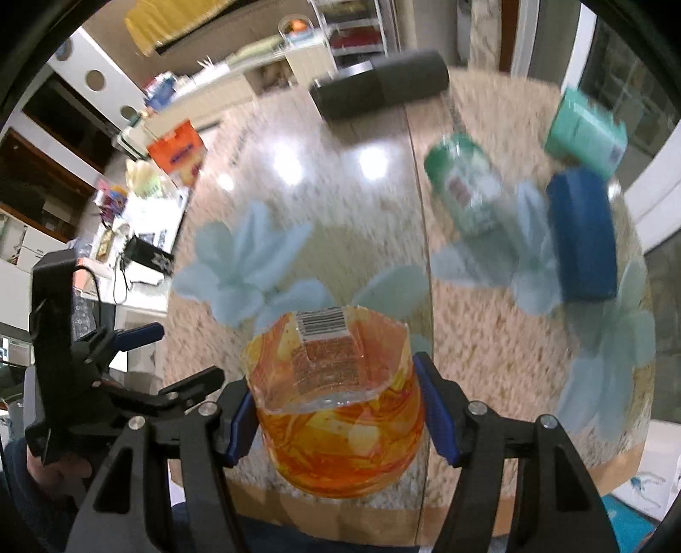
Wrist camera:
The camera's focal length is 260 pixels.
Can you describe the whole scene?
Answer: A gripper in the foreground is holding an orange, see-through package with a barcode label above a stone-look table decorated with pale blue flowers. Further back on the table are a black cylinder, a green and silver can-like item, a teal box and a dark blue object. Behind it is a cluttered room with a white shelf rack and a counter covered in things, and a hand is visible at the lower left.
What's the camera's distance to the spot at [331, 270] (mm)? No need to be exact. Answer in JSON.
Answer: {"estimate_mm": 249}
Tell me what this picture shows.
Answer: A black gripper with blue pads holds a shiny orange package over a speckled table with a flower pattern and a few other items on it.
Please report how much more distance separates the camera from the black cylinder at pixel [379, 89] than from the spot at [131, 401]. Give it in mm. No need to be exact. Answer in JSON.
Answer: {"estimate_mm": 138}
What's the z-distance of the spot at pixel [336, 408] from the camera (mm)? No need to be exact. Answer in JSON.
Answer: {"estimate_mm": 72}
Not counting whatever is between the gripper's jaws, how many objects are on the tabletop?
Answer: Four
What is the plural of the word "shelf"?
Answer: Shelves
